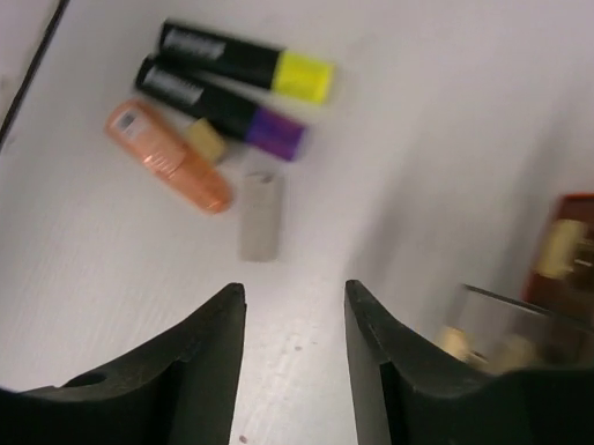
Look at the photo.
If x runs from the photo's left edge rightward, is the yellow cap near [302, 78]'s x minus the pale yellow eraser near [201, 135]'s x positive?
yes
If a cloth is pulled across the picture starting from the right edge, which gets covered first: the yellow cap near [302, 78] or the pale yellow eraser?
the yellow cap
